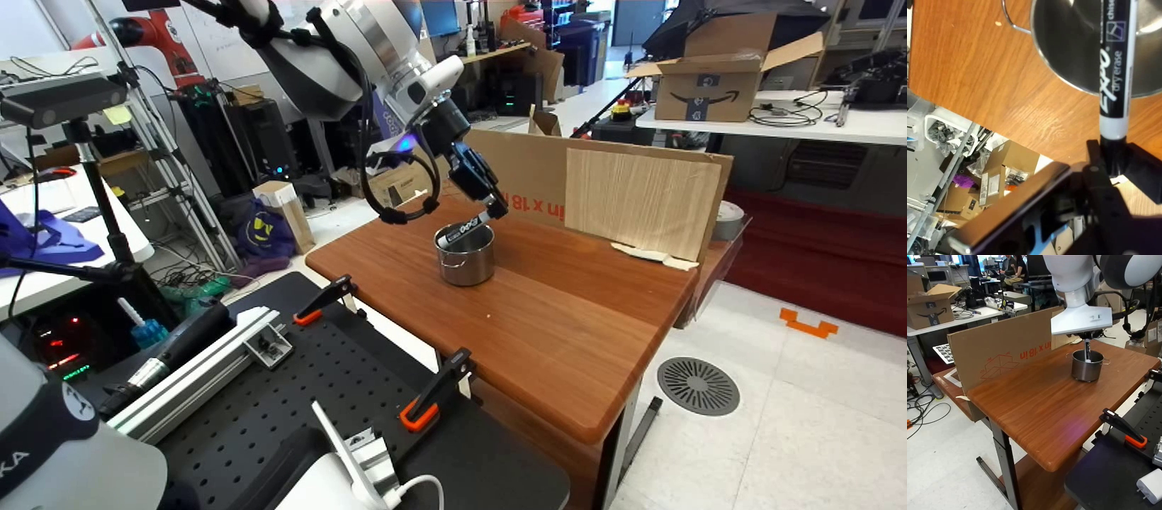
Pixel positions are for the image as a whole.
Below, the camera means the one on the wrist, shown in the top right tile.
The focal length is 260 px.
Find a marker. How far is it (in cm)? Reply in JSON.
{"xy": [1116, 71], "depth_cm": 12.8}
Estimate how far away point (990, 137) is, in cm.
190.7
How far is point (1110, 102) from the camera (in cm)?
13.8
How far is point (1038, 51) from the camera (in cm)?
17.0
